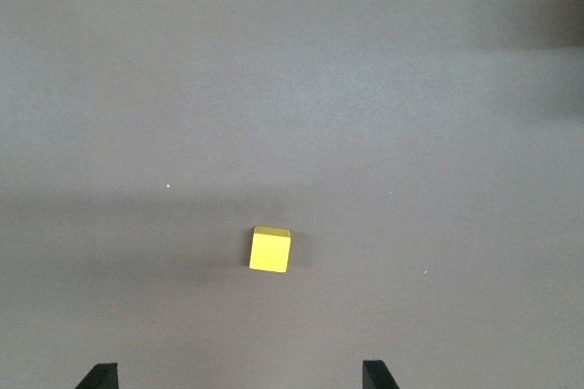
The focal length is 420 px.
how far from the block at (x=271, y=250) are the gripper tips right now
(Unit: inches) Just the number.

14.9

